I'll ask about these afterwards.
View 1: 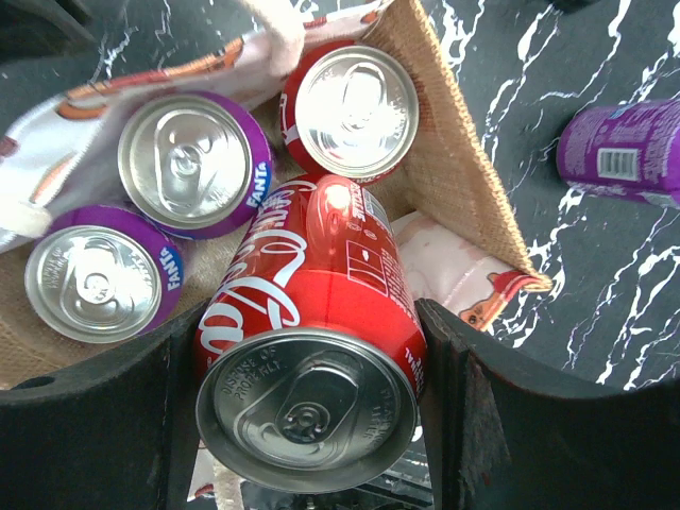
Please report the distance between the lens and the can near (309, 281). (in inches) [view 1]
4.1
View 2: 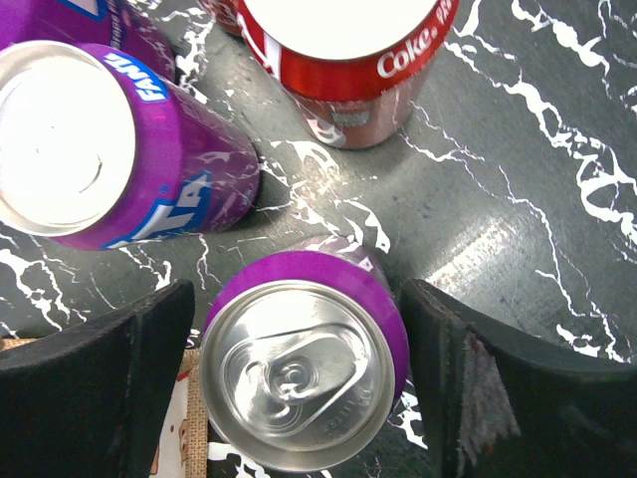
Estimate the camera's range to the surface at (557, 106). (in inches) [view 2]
7.8
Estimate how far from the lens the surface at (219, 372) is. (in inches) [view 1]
3.8
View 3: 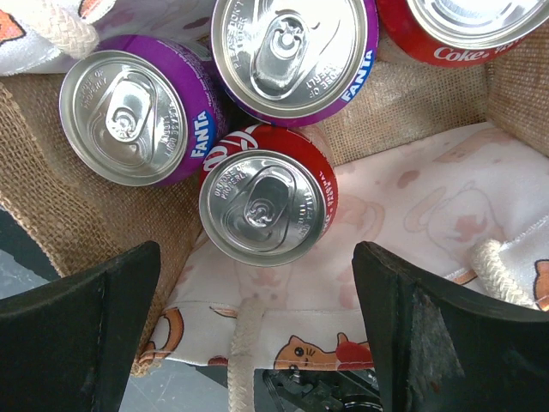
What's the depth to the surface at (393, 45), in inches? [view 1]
6.4
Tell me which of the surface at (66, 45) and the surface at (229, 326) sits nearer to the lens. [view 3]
surface at (66, 45)
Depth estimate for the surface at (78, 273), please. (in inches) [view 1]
6.9
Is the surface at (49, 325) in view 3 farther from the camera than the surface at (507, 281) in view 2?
nope
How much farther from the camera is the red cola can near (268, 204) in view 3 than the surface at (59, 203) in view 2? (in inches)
1.2
